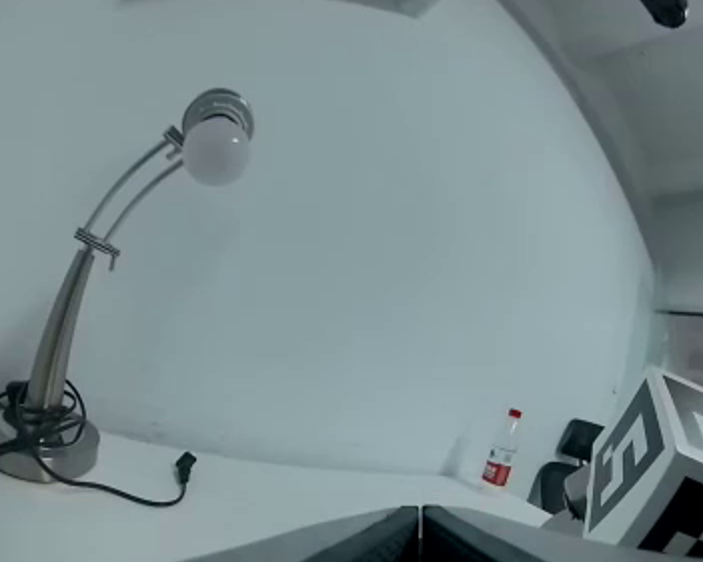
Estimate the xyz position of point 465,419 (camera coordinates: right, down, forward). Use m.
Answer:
(0.296, 0.359, 0.697)

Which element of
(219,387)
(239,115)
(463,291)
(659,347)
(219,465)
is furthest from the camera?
(659,347)

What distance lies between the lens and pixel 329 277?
58.3cm

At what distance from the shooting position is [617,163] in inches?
66.33

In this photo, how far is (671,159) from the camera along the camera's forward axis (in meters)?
1.738

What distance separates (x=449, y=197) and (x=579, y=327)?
82.6 cm

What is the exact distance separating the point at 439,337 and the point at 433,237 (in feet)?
0.771

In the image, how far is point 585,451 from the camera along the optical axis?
875 mm

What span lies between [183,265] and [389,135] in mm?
487

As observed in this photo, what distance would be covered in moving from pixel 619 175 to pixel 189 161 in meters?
2.599

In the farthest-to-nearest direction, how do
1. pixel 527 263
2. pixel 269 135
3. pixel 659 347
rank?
pixel 659 347 → pixel 527 263 → pixel 269 135

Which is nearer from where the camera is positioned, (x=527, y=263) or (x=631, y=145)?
(x=527, y=263)

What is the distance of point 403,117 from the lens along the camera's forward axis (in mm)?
690

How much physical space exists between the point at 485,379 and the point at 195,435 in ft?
2.295

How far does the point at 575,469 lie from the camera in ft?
2.833

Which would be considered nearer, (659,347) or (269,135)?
(269,135)

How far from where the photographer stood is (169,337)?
1.518ft

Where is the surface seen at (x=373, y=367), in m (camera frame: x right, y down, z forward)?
(0.042, 0.174, 0.602)

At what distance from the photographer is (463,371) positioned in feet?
2.310

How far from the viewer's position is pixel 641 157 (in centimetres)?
193.6

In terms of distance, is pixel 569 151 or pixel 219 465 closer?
pixel 219 465

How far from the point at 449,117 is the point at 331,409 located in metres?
0.767

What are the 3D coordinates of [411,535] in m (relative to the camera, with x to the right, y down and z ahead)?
(0.016, 0.082, 0.074)
